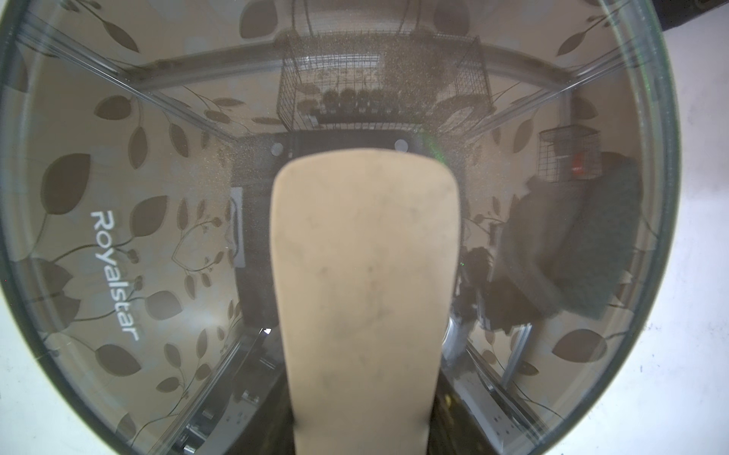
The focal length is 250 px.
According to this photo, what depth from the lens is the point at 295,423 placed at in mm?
69

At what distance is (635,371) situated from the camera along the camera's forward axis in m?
0.255

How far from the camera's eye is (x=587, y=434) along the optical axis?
266 mm

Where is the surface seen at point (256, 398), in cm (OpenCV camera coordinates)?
(-7.8, 11.7, 18.4)

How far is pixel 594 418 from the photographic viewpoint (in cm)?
26.2

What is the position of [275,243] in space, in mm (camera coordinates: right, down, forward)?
(-17, 3, 50)

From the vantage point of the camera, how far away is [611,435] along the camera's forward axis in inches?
10.52

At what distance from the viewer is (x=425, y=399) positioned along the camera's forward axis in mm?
65

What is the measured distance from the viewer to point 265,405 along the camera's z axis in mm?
69

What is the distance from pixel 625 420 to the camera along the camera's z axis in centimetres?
26.5

